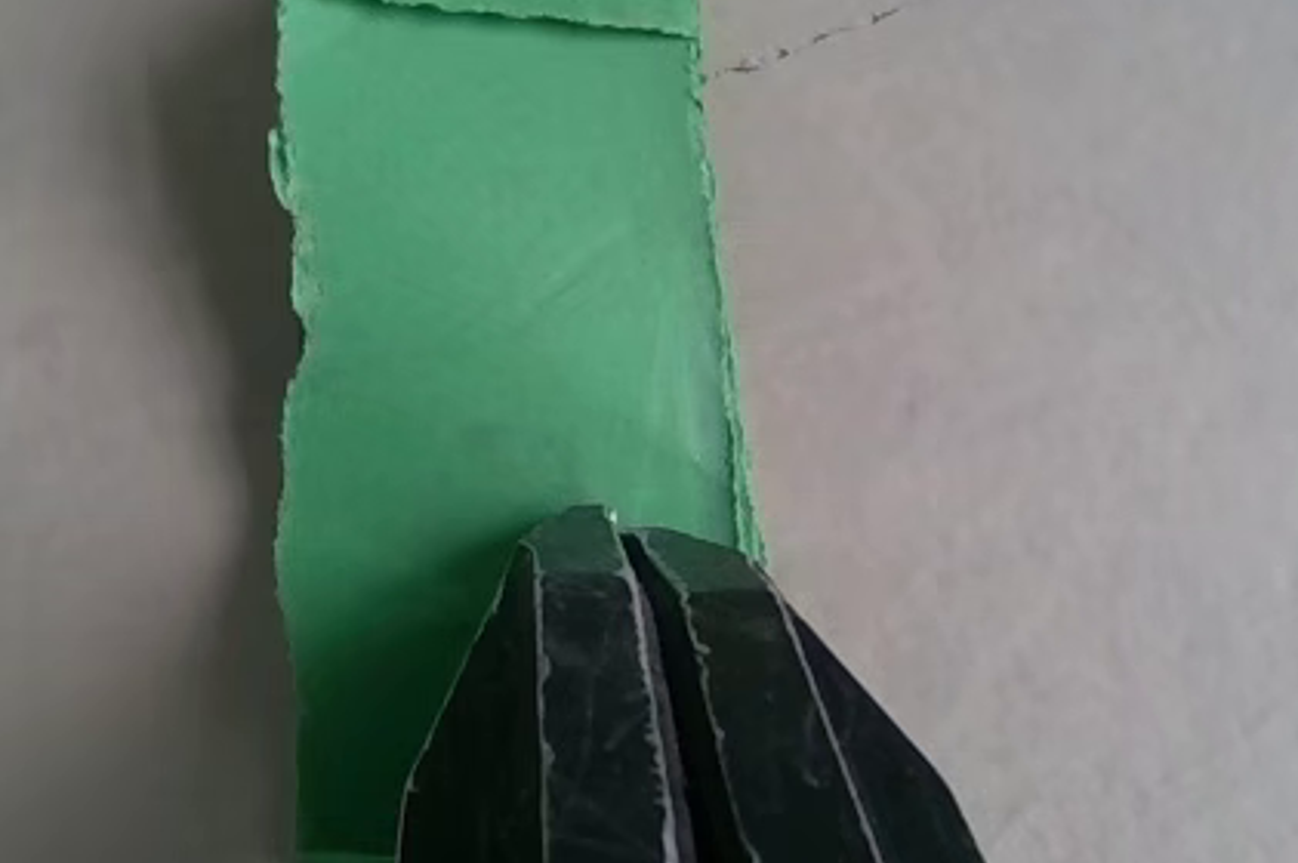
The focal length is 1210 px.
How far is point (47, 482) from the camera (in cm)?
10.3
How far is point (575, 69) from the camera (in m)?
0.11
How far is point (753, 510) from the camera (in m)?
0.11
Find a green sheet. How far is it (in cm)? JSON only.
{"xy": [491, 149], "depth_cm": 10.9}
